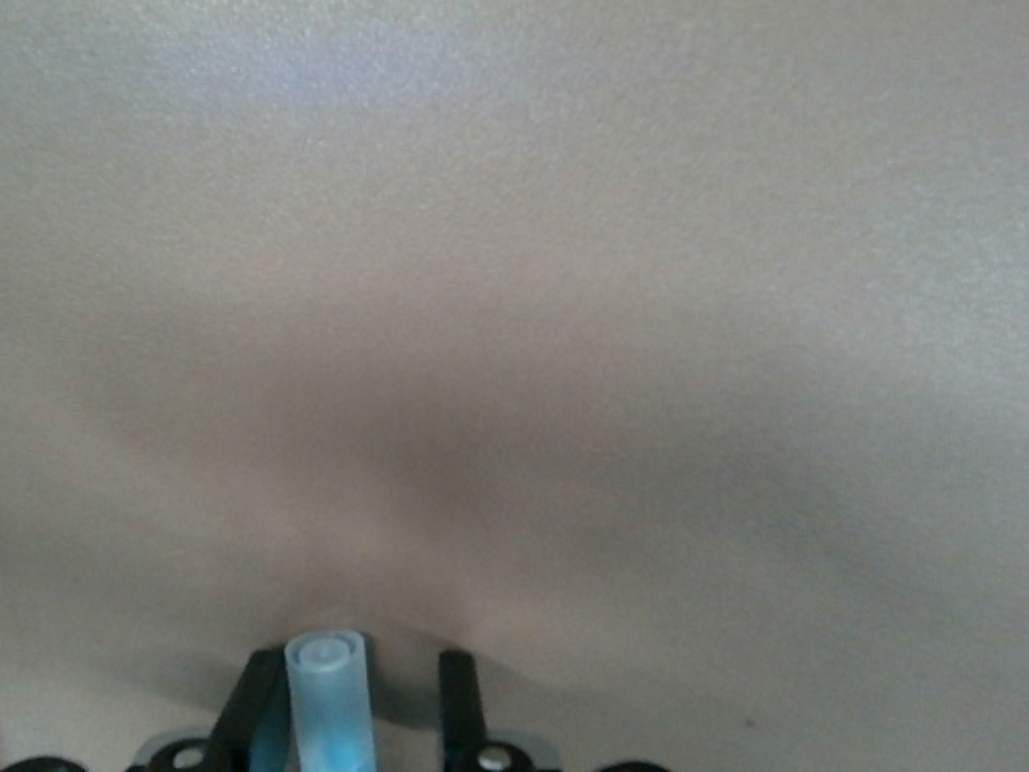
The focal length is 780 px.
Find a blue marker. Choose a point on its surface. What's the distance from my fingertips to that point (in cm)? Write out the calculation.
Where the fingertips would meet: at (368, 702), depth ≈ 16.4 cm
Blue marker: at (327, 662), depth ≈ 14.7 cm
Ahead = object depth − fingertip depth = 14.7 − 16.4 = -1.7 cm
Right of the fingertips ≈ -0.7 cm
Down from the fingertips ≈ -1.4 cm
Distance = √(ahead² + right² + down²) = √((-1.7)² + (-0.7)² + (-1.4)²) = 2.3 cm
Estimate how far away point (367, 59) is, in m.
0.13
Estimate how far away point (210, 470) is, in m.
0.15
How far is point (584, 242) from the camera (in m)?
0.13
